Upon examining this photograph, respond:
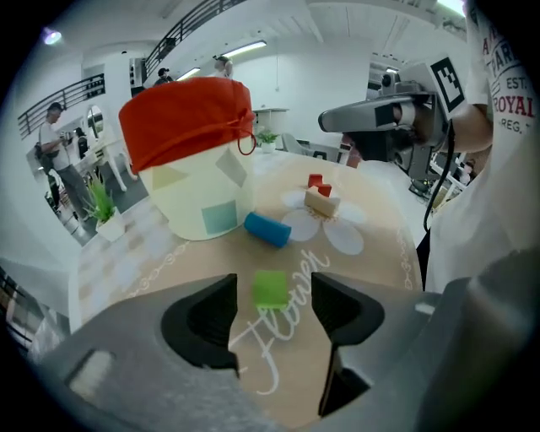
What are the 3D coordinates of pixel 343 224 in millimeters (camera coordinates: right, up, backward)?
(127, -21, -206)

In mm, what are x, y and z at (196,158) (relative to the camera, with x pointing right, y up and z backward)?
(-74, 53, -109)

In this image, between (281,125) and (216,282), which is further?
(281,125)

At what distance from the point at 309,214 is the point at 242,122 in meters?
0.18

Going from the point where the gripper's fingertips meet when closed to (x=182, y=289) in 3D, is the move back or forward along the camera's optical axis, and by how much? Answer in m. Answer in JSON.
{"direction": "back", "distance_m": 0.055}

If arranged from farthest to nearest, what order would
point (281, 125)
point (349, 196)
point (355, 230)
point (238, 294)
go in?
point (281, 125)
point (349, 196)
point (355, 230)
point (238, 294)

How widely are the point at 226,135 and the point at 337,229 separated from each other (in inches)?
8.12

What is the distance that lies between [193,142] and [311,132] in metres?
3.25

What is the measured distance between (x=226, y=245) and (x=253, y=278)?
6.4 cm

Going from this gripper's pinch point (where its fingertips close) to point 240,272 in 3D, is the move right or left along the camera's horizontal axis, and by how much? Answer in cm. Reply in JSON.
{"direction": "left", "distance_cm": 4.7}

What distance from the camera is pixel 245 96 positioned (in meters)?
0.11

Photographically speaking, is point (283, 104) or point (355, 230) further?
point (283, 104)

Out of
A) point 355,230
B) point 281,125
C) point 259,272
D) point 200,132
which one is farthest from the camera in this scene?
point 281,125

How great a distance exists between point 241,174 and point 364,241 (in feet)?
0.70

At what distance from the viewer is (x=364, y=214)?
0.23 metres

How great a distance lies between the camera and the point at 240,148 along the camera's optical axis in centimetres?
13.6

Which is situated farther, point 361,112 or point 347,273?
point 347,273

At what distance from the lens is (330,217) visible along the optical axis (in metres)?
0.22

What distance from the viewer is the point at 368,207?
24.4cm

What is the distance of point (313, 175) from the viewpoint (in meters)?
0.28

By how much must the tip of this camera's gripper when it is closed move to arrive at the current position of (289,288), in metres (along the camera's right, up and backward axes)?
(0.012, -0.032, -0.019)

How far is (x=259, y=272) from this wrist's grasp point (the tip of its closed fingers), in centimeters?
4.5

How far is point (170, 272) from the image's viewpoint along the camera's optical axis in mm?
133

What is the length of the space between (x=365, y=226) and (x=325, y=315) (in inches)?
7.80

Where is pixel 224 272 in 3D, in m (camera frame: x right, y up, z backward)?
(-0.059, -0.075, -0.142)

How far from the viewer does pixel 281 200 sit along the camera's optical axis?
257 mm

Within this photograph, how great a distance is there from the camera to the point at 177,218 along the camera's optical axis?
0.477ft
